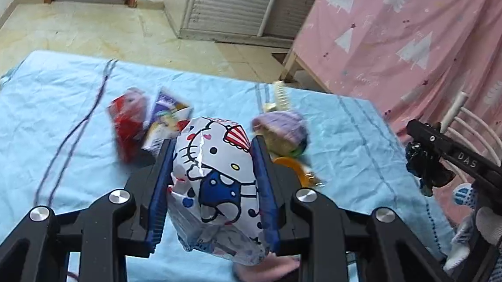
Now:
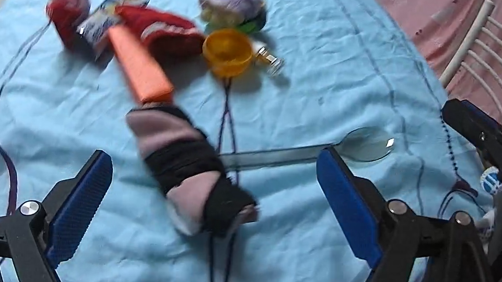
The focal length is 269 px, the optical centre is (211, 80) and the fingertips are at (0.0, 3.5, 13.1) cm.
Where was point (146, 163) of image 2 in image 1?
out of view
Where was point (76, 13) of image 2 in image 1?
[139, 126]
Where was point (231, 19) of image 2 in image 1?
[287, 147]
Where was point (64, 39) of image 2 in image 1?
[127, 152]
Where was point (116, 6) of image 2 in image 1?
[177, 119]
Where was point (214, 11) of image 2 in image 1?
[269, 136]
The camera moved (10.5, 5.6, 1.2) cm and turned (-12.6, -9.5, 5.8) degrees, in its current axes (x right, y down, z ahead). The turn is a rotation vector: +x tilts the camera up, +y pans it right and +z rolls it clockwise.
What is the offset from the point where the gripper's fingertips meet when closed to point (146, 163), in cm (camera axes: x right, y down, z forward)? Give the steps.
Same point in image 1: out of view, so can't triangulate
Depth by eye: about 14.1 cm
Right of the camera: about -3.6 cm
Down from the camera: about 4.6 cm
Offset = (right, down, depth) - fingertips = (-3.6, 4.6, 14.1) - (0.0, 3.5, 13.1) = (-3.6, 1.1, 1.0) cm
Would closing now pinch that exact spot? maybe
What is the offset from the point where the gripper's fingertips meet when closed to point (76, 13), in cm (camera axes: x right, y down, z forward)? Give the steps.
Same point in image 1: (139, 126)
Lens distortion: too large to triangulate
Depth by eye: about 22.1 cm
Right of the camera: about -12.6 cm
Down from the camera: about -6.2 cm
Offset = (right, down, depth) - fingertips = (-12.6, -6.2, 22.1) - (0.0, 3.5, 13.1) = (-12.6, -9.7, 9.0) cm
Would closing now pinch that exact spot? no
